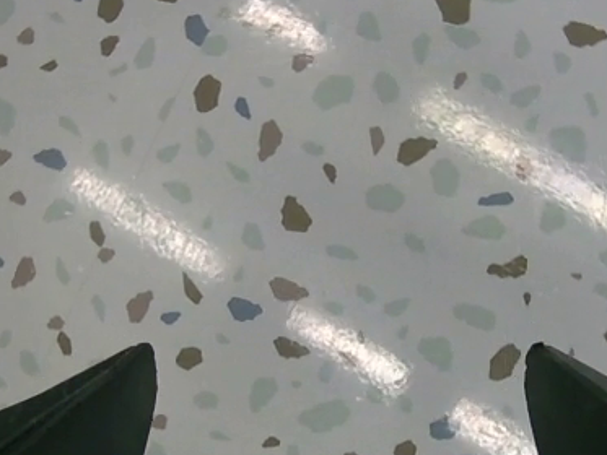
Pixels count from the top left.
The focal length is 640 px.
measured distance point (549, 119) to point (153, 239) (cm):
21
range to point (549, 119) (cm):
30
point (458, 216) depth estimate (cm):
31
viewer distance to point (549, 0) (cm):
30
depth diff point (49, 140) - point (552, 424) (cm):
24
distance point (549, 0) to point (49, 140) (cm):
27
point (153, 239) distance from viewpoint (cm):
35
